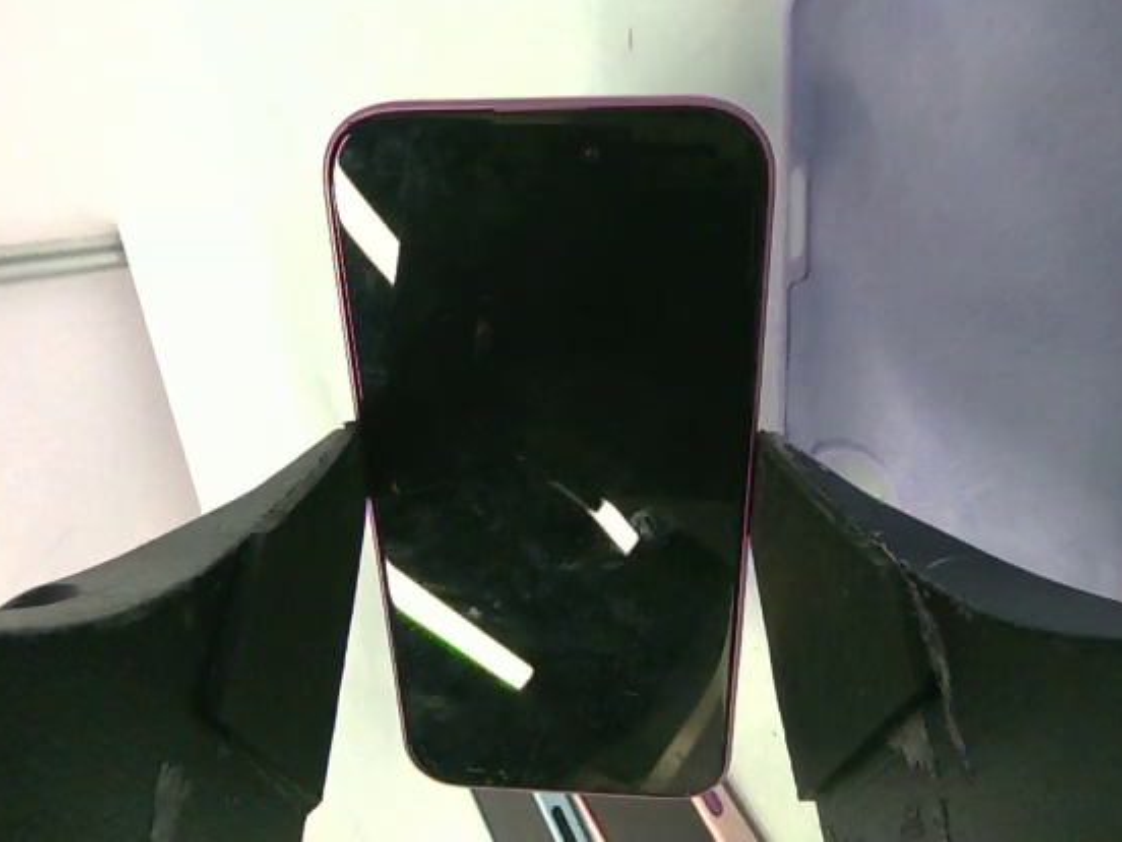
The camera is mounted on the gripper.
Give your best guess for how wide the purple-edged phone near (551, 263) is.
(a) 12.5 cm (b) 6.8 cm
(b)

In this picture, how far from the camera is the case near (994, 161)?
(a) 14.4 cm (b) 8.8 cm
(a)

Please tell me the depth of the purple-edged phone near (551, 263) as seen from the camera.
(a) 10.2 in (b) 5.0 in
(b)

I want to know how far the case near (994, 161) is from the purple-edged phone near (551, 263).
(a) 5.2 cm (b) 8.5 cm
(b)

